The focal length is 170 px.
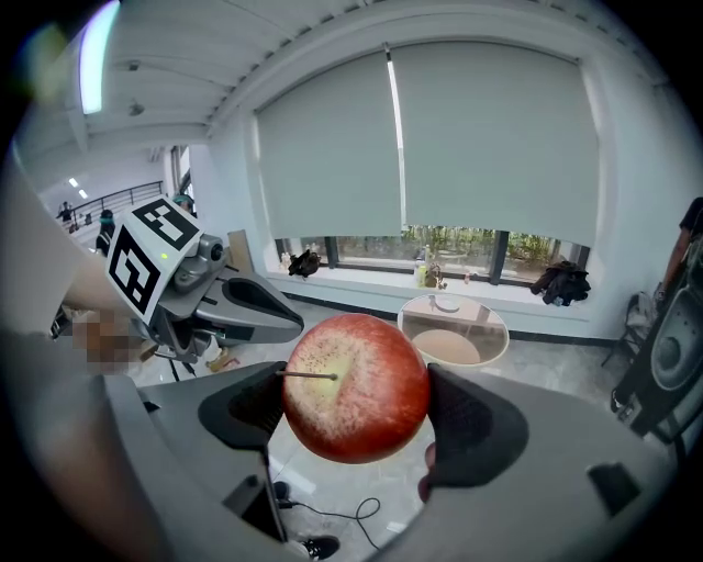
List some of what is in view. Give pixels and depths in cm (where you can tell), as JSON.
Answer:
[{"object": "round glass-topped table", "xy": [484, 346]}, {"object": "small white plate", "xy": [444, 305], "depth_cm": 102.1}, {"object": "red apple", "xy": [355, 385]}]

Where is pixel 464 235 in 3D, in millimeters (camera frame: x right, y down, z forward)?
(1076, -457, 1412)

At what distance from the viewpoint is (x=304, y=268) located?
1913 mm

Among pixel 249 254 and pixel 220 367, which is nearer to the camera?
pixel 220 367

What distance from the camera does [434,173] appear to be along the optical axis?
1157 millimetres

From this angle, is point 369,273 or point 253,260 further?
point 253,260

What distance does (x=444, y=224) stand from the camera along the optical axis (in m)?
1.298

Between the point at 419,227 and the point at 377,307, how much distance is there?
93.3 centimetres

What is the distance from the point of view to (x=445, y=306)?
1.007 metres

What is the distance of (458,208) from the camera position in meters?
1.189

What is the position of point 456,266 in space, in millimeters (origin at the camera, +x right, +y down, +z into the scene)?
(1072, -169, 1566)

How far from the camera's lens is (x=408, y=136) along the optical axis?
1098 millimetres

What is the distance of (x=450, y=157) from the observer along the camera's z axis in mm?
1041

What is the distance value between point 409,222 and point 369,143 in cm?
82.3

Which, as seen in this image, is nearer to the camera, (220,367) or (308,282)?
(220,367)

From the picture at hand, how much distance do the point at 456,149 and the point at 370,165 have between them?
2.460ft

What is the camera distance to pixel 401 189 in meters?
1.329

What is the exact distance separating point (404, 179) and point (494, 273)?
3.944ft
